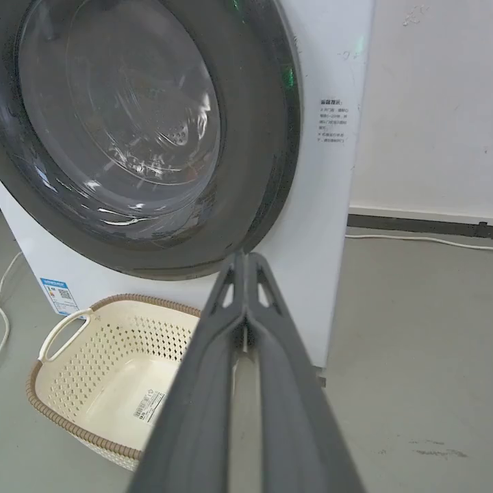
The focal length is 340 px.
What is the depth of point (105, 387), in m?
0.637
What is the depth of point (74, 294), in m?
0.702
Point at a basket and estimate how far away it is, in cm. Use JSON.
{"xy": [97, 385], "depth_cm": 62.9}
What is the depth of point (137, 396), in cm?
62.2
